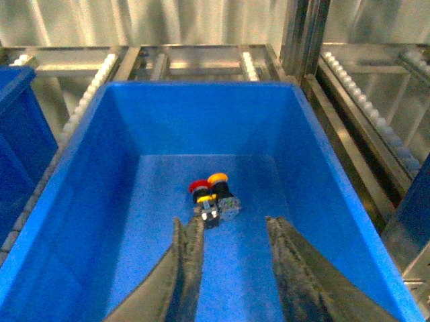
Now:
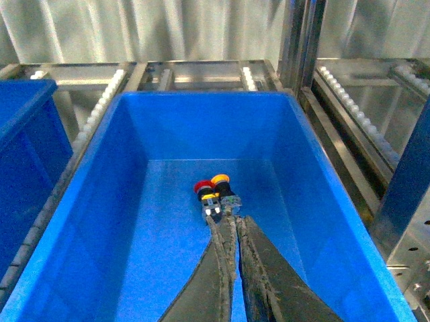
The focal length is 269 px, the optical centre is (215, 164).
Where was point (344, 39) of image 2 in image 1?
[351, 22]
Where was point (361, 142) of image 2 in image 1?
[369, 136]
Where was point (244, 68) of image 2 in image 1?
[244, 53]
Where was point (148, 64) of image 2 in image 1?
[141, 48]
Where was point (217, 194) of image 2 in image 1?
[214, 195]
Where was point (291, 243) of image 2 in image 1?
hidden
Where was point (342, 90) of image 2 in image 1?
[349, 78]
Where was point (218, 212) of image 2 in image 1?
[214, 216]
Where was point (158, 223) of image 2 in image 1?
[149, 227]
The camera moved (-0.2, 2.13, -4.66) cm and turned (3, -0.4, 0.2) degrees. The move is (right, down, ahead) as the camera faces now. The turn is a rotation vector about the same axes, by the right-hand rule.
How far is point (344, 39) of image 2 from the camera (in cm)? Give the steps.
Match in image 1: (351, 22)
Lens distortion: small
Without the rotation = (351, 22) rotated by (-3, 0.4, -0.2) degrees = (349, 39)
Parallax in x = 349 - 344 = 5 px, too small to triangulate
Depth ≈ 100.8 cm
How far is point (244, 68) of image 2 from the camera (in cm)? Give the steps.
Match in image 1: (244, 53)
Lens distortion: small
Without the rotation = (244, 53) rotated by (-3, 0.4, -0.2) degrees = (245, 69)
Parallax in x = 245 - 244 = 1 px, too small to triangulate
Depth ≈ 103.3 cm
